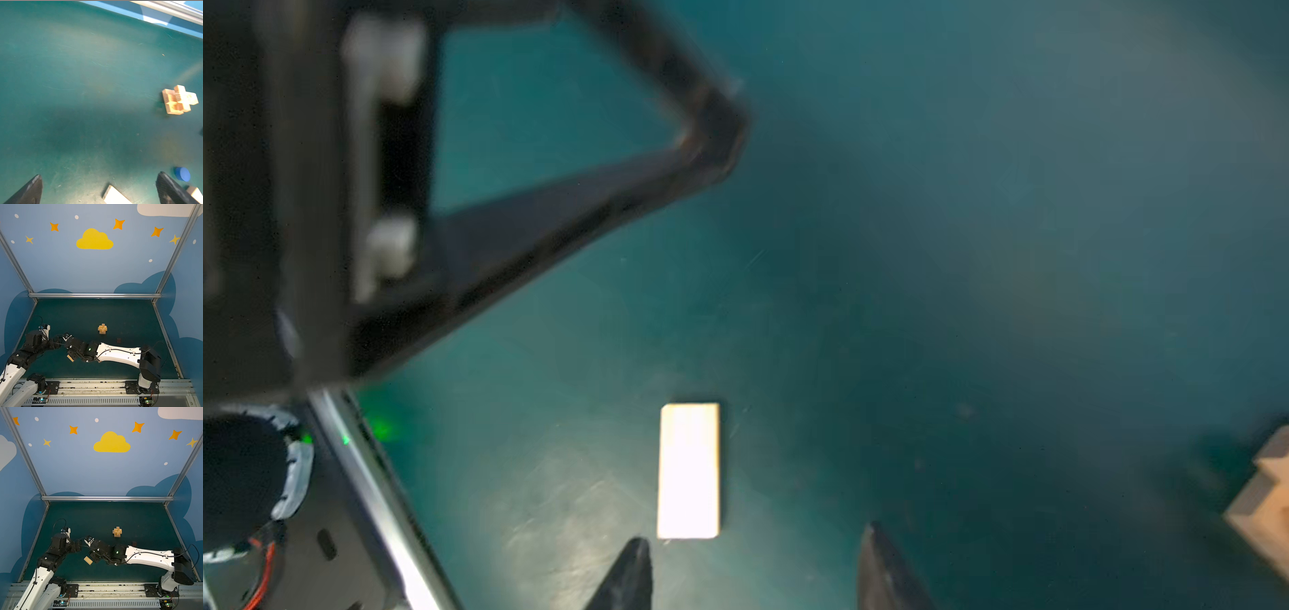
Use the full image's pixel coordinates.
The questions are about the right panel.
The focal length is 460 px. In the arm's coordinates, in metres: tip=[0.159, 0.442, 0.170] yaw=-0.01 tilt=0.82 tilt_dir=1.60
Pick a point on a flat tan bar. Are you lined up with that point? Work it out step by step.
Flat tan bar: at (690, 471)
Where the gripper would land if lowered vertically: (739, 509)
Gap right in the picture ≈ -0.024 m
Gap up in the picture ≈ 0.018 m
Picture right, in the arm's axes = (cos(yaw), sin(yaw)) = (cos(-0.01), sin(-0.01)) = (1.000, -0.010)
Picture up, in the arm's axes = (-sin(yaw), cos(yaw)) = (0.010, 1.000)
Move = gap right × picture right + gap up × picture up = -0.024 × (1.000, -0.010) + 0.018 × (0.010, 1.000) = (-0.024, 0.018) m
Goal = tip + move = (0.159, 0.442) + (-0.024, 0.018) = (0.135, 0.460) m
Length of the move = √((-0.024)² + 0.018²) = 0.030 m
Lined up (within 0.02 m)? 0.030 ≥ 0.02, so no
